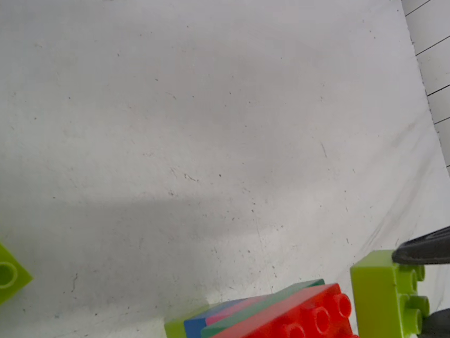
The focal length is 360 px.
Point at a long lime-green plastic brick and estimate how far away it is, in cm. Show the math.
Position in the image: (390, 308)
Edge pixels: (354, 302), (416, 294)
Apparent size = √((416 - 354)² + (302 - 294)²) = 63 px
Actual size ≈ 2.5 cm
Depth = focal length · actual size / apparent size = 360 · 2.5 / 63 = 14.3 cm
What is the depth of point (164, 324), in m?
0.191
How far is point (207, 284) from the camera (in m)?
0.217
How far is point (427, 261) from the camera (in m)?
0.141
